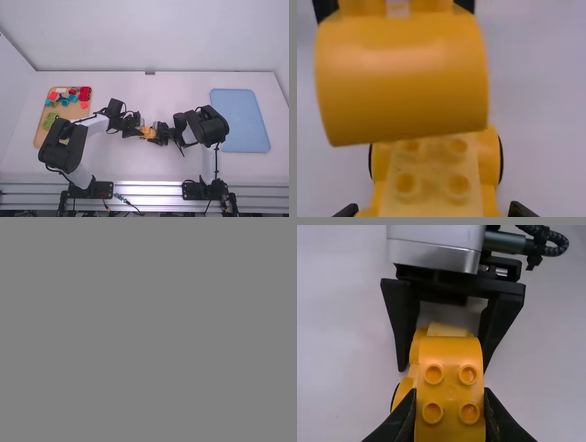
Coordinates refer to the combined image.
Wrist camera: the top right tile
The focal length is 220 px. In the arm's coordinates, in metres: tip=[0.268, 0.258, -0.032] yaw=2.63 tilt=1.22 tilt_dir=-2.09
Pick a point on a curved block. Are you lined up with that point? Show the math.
Curved block: at (402, 81)
Where the gripper would land, going straight down: (434, 215)
Offset right in the image ~ -0.006 m
Offset up in the image ~ -0.006 m, after correcting for the viewing angle (in raw pixels, the point is above the landing spot)
Image right, in the arm's axes = (cos(yaw), sin(yaw)) = (cos(2.63), sin(2.63)) = (-0.872, 0.490)
Image up, in the arm's axes = (-sin(yaw), cos(yaw)) = (-0.490, -0.872)
Move = offset right * image right + offset up * image up = -0.006 * (-0.872, 0.490) + (-0.006) * (-0.490, -0.872) = (0.008, 0.002) m
Goal = tip + move = (0.268, 0.258) + (0.008, 0.002) = (0.276, 0.260) m
Distance to move = sqrt(0.008**2 + 0.002**2) = 0.008 m
Lined up (within 0.02 m)? 0.008 < 0.02, so yes
